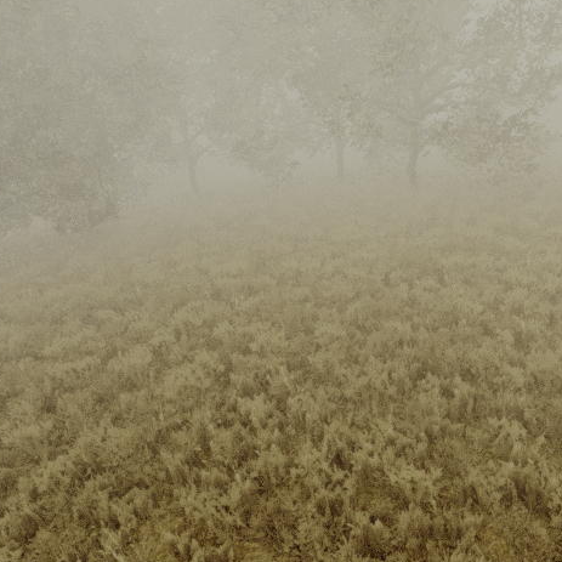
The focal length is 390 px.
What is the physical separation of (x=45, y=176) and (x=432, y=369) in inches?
637

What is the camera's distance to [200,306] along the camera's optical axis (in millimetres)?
8949

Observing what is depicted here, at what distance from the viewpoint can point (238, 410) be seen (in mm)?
5531

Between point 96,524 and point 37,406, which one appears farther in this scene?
point 37,406

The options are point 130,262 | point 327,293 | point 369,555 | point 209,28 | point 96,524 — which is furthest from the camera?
point 209,28

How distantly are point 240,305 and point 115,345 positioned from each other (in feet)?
8.70

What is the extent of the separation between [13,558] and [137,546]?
1.12 metres

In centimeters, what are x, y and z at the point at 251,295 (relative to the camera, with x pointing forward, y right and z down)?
(895, -63, 33)

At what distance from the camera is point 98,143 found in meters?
17.3

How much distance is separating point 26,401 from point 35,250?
12.0 metres

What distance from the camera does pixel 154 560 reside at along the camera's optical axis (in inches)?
158

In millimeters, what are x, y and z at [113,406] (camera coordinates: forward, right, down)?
(6058, -2468, 1859)

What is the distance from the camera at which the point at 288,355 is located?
248 inches

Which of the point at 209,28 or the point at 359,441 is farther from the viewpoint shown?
the point at 209,28

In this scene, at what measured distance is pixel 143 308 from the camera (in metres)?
9.53

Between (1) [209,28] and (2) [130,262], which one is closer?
(2) [130,262]

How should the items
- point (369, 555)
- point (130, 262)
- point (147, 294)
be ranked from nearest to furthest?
point (369, 555), point (147, 294), point (130, 262)

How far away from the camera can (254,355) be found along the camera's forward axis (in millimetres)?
6466

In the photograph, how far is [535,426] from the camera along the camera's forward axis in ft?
14.2

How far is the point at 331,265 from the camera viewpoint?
9.73 metres

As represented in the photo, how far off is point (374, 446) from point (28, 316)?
8.87 meters

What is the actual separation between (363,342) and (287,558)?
3811 mm

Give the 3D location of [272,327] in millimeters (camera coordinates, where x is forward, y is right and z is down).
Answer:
(6971, -126, 817)
